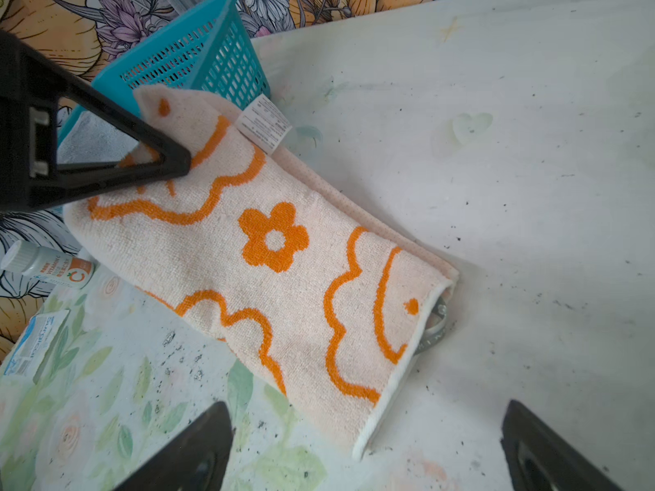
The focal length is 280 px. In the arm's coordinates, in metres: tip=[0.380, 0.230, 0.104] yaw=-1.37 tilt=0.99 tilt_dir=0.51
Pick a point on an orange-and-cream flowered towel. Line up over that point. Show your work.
Orange-and-cream flowered towel: pixel (243, 242)
Where the gripper would land: (427, 409)
Error right in the image: about -0.106 m
Error up in the image: about 0.103 m
Image right, in the arm's axes = (cos(yaw), sin(yaw)) = (cos(-1.37), sin(-1.37)) = (0.199, -0.980)
Image up, in the arm's axes = (-sin(yaw), cos(yaw)) = (0.980, 0.199)
Move = error right * image right + error up * image up = -0.106 * (0.199, -0.980) + 0.103 * (0.980, 0.199) = (0.080, 0.124) m
New position = tip + move = (0.380, 0.230) + (0.080, 0.124) = (0.460, 0.354) m
Length of the move = sqrt(0.080^2 + 0.124^2) = 0.148 m
Lined up before the move (within 0.02 m)? 0.148 >= 0.02, so no
